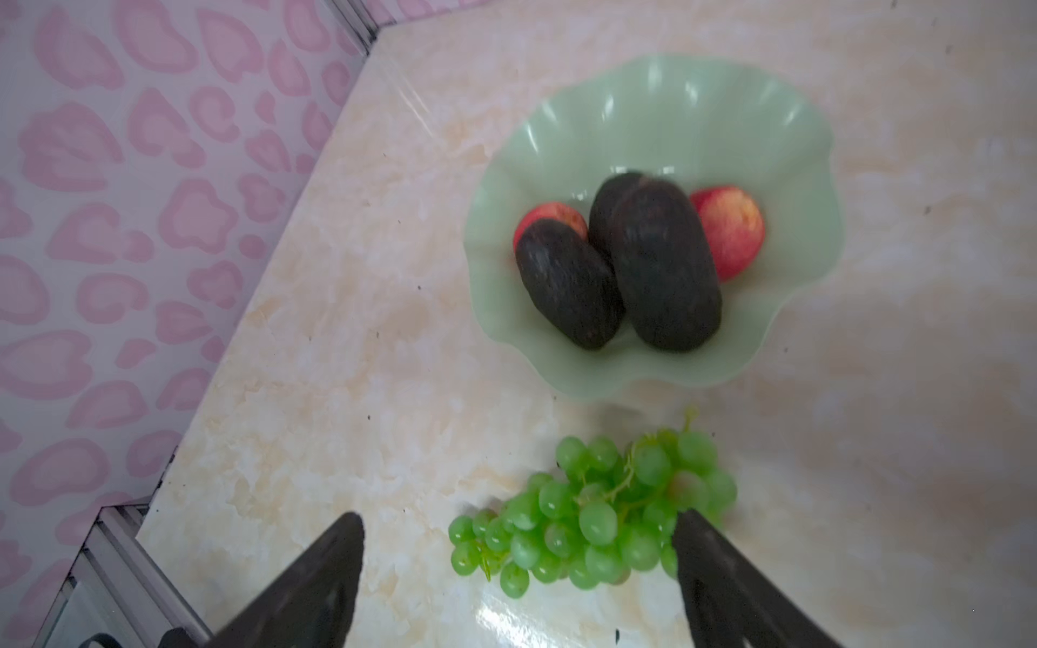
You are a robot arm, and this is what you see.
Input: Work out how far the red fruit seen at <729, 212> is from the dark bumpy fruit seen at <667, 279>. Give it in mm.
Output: The distance is about 64 millimeters.
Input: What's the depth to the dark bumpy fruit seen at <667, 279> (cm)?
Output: Close to 17.5 centimeters.
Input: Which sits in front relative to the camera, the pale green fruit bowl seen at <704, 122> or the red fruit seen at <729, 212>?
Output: The red fruit is closest.
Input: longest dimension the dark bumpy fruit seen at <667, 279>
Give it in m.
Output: Best guess, 0.085 meters.
